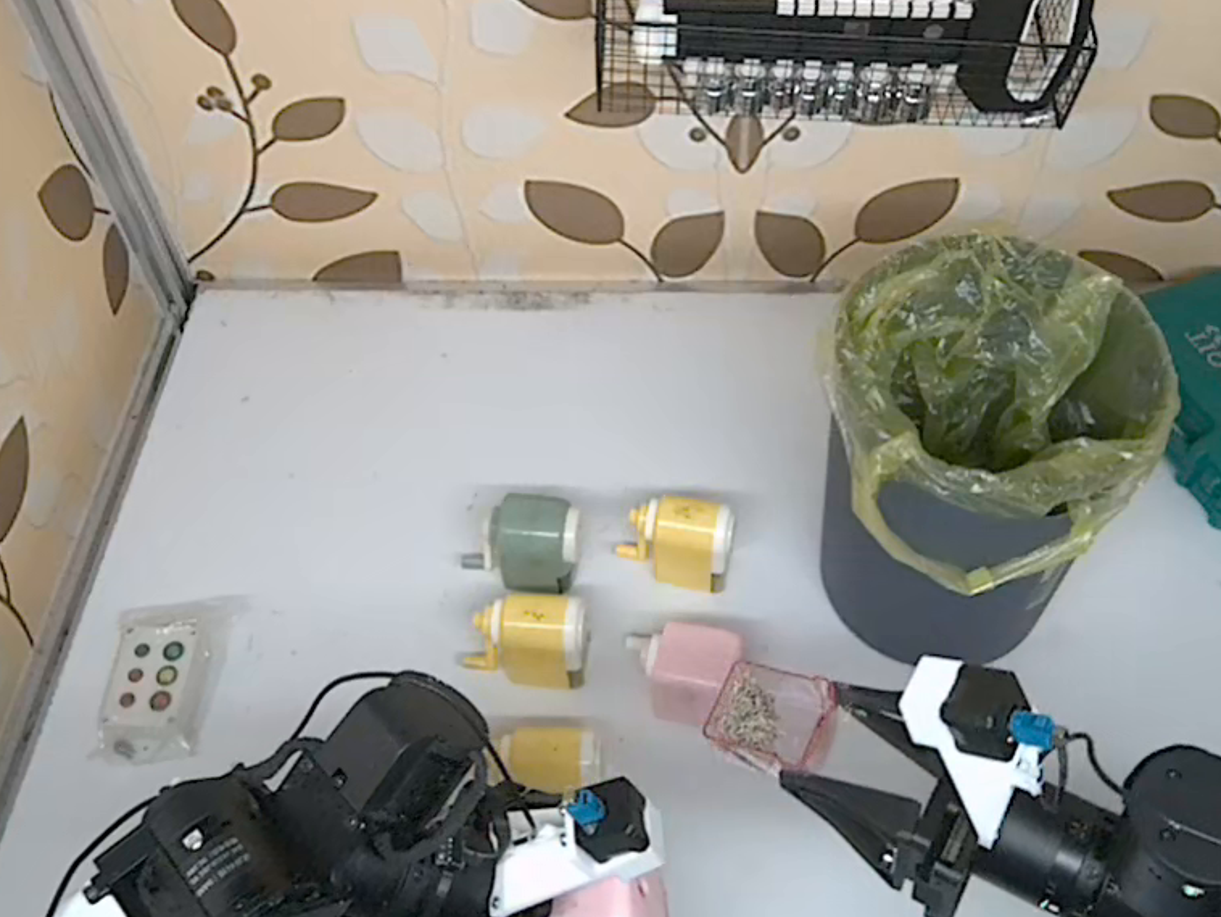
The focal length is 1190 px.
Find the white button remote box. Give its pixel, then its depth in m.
(157, 664), 0.929 m
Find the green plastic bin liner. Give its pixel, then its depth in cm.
(1034, 374), 82.4 cm
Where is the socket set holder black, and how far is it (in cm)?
(823, 49), 85.7 cm
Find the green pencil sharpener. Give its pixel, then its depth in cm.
(533, 539), 96.3 cm
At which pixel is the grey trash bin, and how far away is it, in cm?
(894, 613), 98.7 cm
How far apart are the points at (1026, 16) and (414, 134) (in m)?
0.56
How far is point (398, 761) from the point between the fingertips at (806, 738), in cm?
21.7
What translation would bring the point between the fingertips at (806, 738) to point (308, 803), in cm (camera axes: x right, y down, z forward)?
-24.1, 0.8, -8.0
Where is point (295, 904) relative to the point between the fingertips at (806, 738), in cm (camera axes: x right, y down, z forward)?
-23.3, 3.6, -12.4
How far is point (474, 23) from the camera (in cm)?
102.7
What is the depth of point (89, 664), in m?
0.96
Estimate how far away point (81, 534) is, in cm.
110.4
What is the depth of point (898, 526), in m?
0.80
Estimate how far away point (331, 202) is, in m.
1.18
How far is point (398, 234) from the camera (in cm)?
121.1
